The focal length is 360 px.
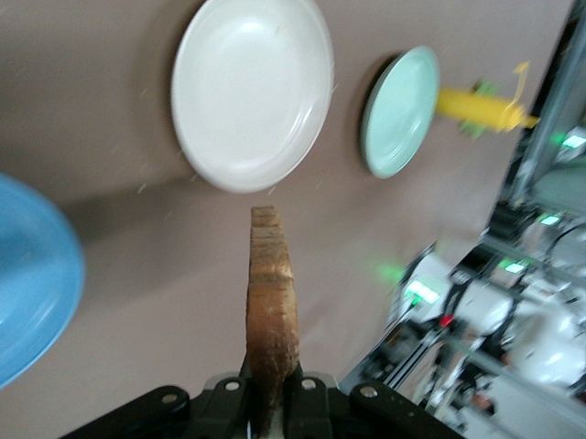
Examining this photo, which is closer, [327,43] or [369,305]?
[327,43]

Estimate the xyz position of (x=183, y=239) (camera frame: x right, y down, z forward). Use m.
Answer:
(-0.123, 0.017, 0.386)

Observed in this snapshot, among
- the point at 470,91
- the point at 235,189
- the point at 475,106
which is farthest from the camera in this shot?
the point at 470,91

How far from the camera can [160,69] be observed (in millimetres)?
297

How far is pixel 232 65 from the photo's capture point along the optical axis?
335 millimetres

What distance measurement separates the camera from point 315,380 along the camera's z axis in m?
0.121

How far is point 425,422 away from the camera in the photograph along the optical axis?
0.096 meters

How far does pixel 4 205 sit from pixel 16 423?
0.224 metres

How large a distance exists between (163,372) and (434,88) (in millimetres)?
609

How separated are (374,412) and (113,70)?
293 millimetres

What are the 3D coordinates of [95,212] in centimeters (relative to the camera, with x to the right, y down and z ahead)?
(-17.3, -0.9, 30.5)

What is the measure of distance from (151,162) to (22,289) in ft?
0.478

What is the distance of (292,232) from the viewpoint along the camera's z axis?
52.5 cm

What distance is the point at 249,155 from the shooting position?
39.4 cm

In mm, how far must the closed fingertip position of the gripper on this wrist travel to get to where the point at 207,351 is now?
367

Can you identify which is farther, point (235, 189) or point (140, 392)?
point (140, 392)

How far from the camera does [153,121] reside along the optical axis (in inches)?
12.21

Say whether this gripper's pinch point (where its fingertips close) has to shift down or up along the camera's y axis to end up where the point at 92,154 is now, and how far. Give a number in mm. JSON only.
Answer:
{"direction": "up", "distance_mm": 118}

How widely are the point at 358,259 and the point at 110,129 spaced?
0.544 metres

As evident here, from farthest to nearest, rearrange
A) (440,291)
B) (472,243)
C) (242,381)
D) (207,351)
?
(472,243)
(440,291)
(207,351)
(242,381)

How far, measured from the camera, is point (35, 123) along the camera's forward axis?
24.9cm

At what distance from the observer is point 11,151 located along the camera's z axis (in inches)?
9.69

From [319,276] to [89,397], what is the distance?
14.99 inches

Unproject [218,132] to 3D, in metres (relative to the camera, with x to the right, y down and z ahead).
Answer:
(-0.077, -0.090, 0.350)

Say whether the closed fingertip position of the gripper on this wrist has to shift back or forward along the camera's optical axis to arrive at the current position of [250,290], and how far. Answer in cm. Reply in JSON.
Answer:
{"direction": "back", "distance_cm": 3.5}

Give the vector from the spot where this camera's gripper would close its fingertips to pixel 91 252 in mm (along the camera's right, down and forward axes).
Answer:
(-173, -36, 151)

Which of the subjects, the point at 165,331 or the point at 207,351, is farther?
the point at 207,351
